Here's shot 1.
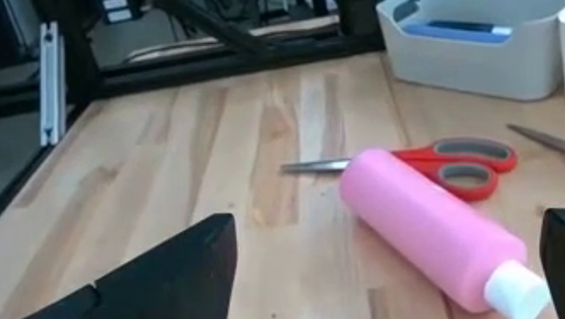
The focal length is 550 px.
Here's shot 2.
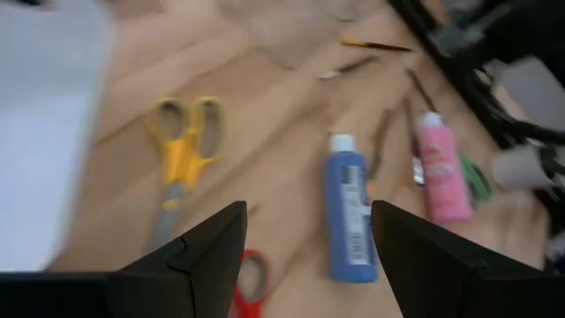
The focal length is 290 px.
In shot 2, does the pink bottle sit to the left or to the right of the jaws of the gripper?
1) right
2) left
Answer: 1) right
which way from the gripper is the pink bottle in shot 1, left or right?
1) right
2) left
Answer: 1) right
